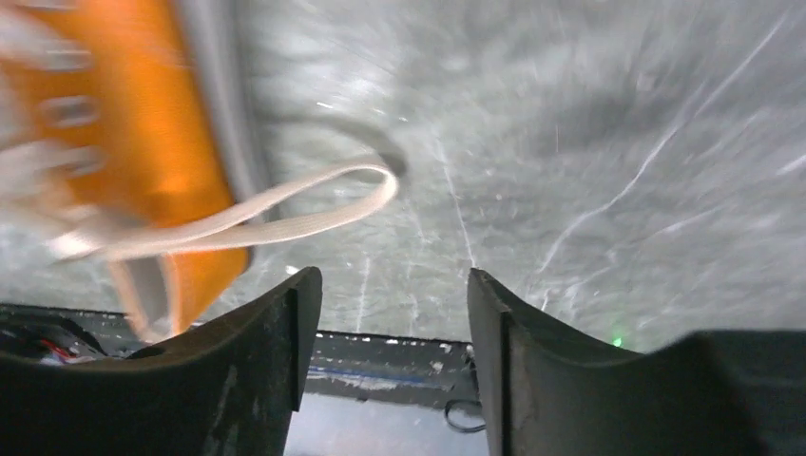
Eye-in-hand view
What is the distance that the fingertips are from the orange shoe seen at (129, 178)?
About 10.3 cm.
